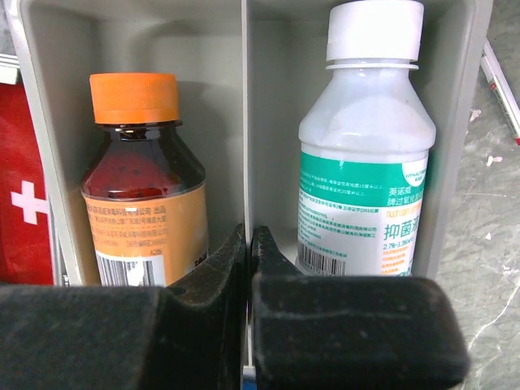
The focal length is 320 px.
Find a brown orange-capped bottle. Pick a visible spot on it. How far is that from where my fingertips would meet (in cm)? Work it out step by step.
Where the fingertips would meet: at (259, 228), depth ≈ 14.9 cm
Brown orange-capped bottle: at (142, 186), depth ≈ 10.5 cm
Ahead = object depth − fingertip depth = 10.5 − 14.9 = -4.4 cm
Right of the fingertips ≈ -3.8 cm
Down from the fingertips ≈ -1.9 cm
Straight-line distance = √(ahead² + right² + down²) = √((-4.4)² + (-3.8)² + (-1.9)²) = 6.1 cm
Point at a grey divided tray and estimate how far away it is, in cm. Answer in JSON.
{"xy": [455, 123], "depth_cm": 10.5}
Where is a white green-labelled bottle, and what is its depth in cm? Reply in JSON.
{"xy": [365, 186], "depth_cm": 10.3}
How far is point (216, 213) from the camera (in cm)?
14.9
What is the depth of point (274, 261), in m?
0.10
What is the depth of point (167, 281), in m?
0.12
